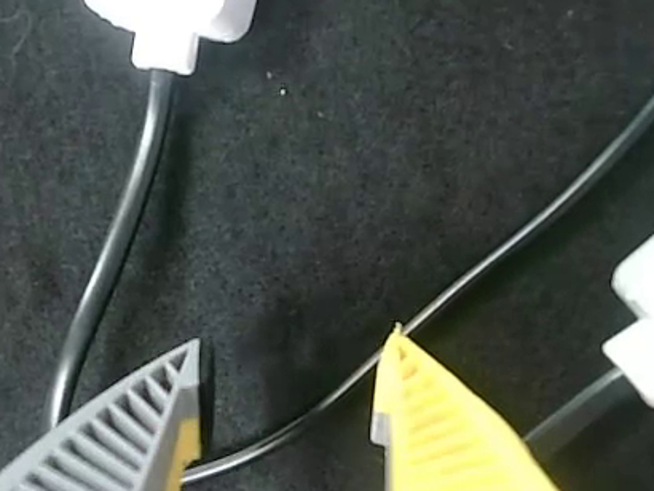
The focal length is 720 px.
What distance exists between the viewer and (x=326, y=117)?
0.136m

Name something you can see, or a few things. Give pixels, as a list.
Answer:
- cord (503,252)

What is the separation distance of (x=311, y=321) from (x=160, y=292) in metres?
0.031

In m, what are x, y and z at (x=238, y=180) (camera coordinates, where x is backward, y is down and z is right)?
(-0.139, -0.012, -0.017)

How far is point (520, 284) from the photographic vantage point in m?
0.129

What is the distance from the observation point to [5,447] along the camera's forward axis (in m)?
0.148

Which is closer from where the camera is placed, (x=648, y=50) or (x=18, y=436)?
(x=648, y=50)

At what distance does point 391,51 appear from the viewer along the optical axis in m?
0.134

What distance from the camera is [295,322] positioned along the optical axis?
136mm

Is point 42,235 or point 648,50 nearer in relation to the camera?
point 648,50

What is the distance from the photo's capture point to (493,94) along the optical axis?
130mm

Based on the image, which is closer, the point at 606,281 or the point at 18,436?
the point at 606,281

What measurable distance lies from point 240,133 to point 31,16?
54 mm

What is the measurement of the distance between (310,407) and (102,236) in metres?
0.054

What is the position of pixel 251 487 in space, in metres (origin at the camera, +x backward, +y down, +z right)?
(-0.137, 0.046, -0.014)

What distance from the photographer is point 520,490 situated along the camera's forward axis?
0.089 metres

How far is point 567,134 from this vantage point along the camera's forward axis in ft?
0.419

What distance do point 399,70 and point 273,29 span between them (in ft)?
0.083
